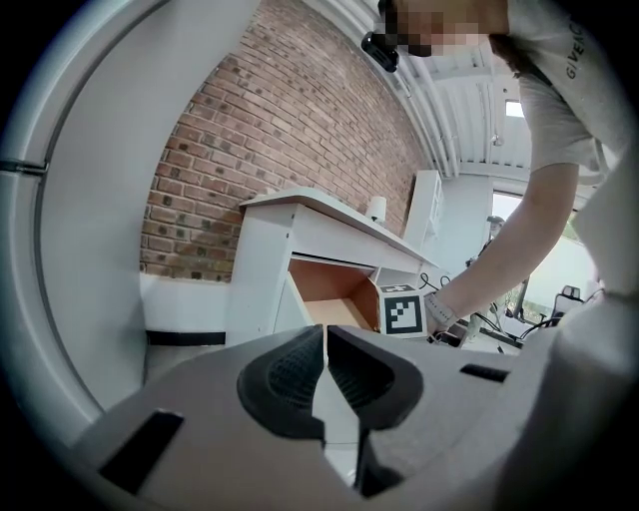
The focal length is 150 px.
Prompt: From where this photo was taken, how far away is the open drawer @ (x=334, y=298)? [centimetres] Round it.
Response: The scene depth at the open drawer @ (x=334, y=298) is 44cm.

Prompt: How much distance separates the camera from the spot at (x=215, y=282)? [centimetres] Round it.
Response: In this image, the depth of the spot at (x=215, y=282) is roughly 63cm.

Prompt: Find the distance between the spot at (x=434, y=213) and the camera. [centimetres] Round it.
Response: The spot at (x=434, y=213) is at a depth of 161cm.

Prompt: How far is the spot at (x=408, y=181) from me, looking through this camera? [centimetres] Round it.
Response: The image puts the spot at (x=408, y=181) at a depth of 162cm.

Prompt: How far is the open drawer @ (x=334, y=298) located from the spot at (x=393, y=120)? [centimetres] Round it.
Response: The real-world distance between the open drawer @ (x=334, y=298) and the spot at (x=393, y=120) is approximately 184cm.

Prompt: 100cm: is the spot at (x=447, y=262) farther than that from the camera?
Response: yes

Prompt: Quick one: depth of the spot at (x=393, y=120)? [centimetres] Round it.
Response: The camera is separated from the spot at (x=393, y=120) by 117cm.

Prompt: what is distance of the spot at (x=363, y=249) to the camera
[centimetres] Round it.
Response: Looking through the camera, the spot at (x=363, y=249) is about 36cm away.

